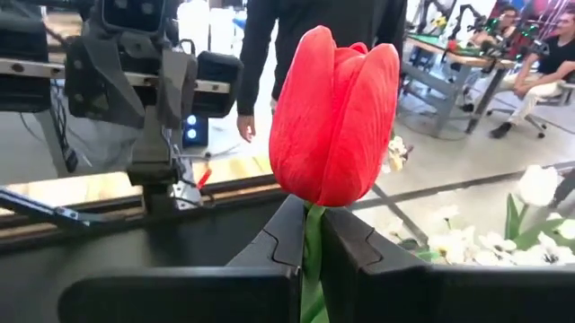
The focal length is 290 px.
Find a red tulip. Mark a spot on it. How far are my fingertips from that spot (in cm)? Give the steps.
Where the fingertips would meet: at (314, 208), depth: about 10.9 cm
Red tulip: at (334, 116), depth: about 8.1 cm
Ahead = object depth - fingertip depth = 8.1 - 10.9 = -2.8 cm
Right of the fingertips: about 0.3 cm
Down from the fingertips: about -3.0 cm
Straight-line distance = sqrt(ahead^2 + right^2 + down^2) = sqrt((-2.8)^2 + 0.3^2 + (-3.0)^2) = 4.1 cm
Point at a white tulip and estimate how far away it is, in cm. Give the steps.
Location: (540, 179)
Edges: (534, 205), (541, 167)
Span in pixels = sqrt((541 - 534)^2 + (205 - 167)^2) = 39 px
Actual span: about 4.5 cm
Depth = focal length * actual span / span in pixels = 290 * 4.5 / 39 = 33.5 cm
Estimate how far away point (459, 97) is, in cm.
327.2
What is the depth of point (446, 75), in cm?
322.1
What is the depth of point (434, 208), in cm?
212.1
